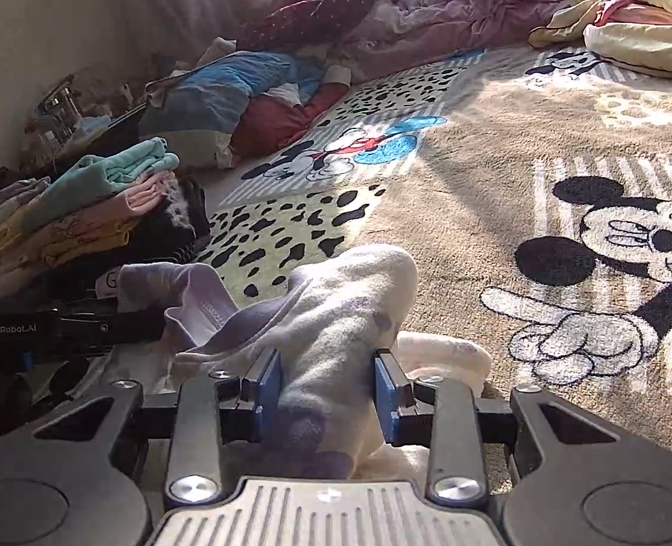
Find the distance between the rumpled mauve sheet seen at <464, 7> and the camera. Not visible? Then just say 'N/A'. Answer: around 41.4 inches
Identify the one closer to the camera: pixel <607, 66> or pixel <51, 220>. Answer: pixel <51, 220>
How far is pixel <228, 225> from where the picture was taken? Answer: around 25.3 inches
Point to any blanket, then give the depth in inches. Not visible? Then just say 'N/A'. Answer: <481, 158>, 19.7 inches
